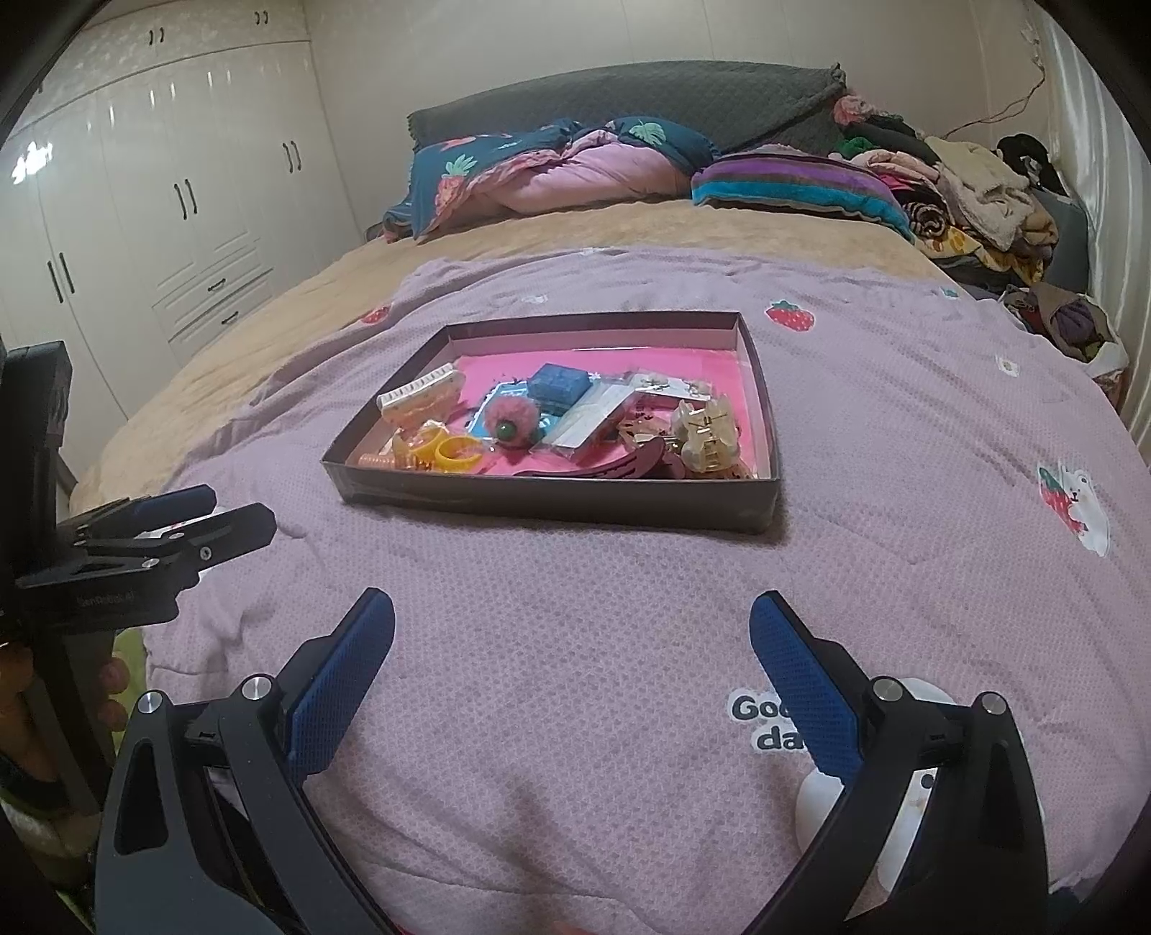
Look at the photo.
[request] From the shallow dark box near (673, 504), in which camera directions and by how much does the pink fuzzy ball near (509, 411) lie? Left/right, up/down, forward/back please.
(A) right 3.8 in, down 2.3 in, forward 2.7 in
(B) left 3.8 in, down 2.3 in, forward 2.7 in
(C) left 3.8 in, up 2.3 in, forward 2.7 in
(D) right 3.8 in, up 2.3 in, forward 2.7 in
[reply] C
[request] Is the pink fuzzy ball wider than 1 in across?
(A) No
(B) Yes
[reply] B
